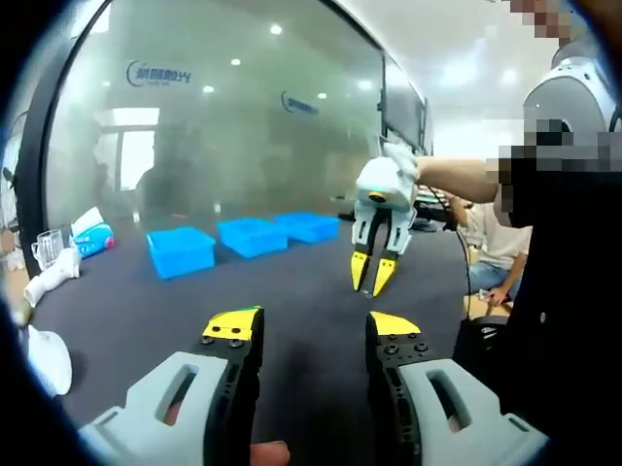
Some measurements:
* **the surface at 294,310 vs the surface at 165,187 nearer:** The surface at 294,310.
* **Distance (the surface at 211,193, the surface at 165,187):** 166 mm.
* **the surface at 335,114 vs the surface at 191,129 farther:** The surface at 335,114.
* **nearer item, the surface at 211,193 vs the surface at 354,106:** The surface at 211,193.
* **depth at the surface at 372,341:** 83 mm.
